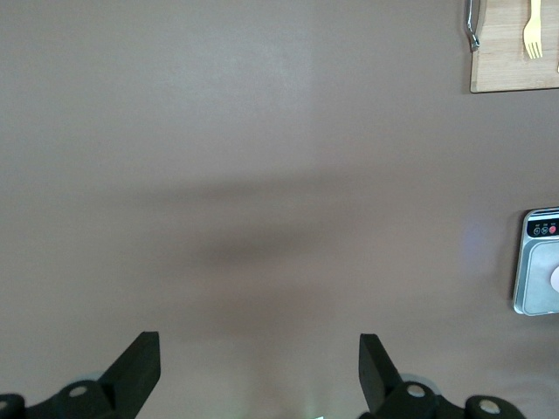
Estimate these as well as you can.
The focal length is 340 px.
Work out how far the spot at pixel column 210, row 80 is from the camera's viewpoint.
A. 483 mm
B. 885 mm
A

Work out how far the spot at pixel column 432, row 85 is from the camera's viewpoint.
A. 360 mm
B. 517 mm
B

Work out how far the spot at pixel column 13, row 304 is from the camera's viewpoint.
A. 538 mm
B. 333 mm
A

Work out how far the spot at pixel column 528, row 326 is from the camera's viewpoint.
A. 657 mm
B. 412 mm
A

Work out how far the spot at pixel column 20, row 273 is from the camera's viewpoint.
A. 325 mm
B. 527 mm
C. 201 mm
B

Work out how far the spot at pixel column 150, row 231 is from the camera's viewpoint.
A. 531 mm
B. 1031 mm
A

